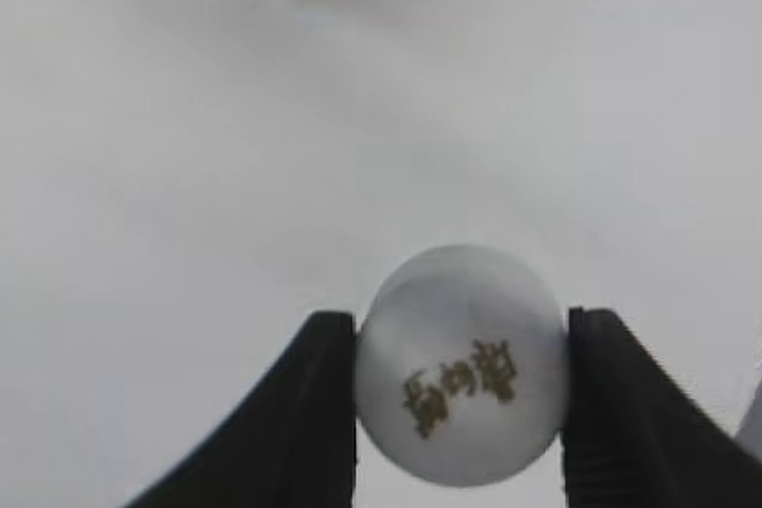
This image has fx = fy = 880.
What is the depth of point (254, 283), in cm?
33.5
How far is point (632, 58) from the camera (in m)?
0.392
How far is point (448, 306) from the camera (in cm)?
10.1
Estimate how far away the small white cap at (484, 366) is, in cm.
10.4
